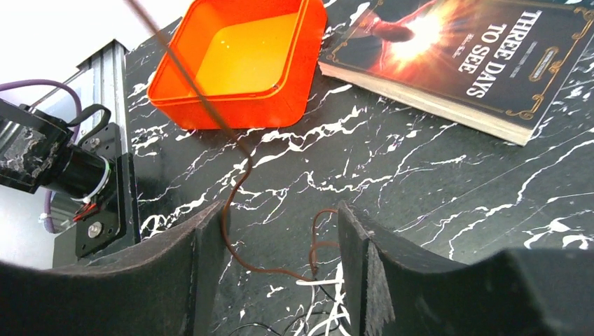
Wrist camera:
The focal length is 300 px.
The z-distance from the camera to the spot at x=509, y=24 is 27.7 centimetres.
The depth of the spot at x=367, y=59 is 31.2 centimetres.
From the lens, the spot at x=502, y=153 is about 24.1 centimetres away.
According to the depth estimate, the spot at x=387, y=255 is 7.9 centimetres from the camera.
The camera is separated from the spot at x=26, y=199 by 46.5 centimetres.
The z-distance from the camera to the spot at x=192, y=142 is 38.0 centimetres.
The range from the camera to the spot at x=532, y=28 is 26.7 centimetres.
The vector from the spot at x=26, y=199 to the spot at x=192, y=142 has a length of 31.1 centimetres.
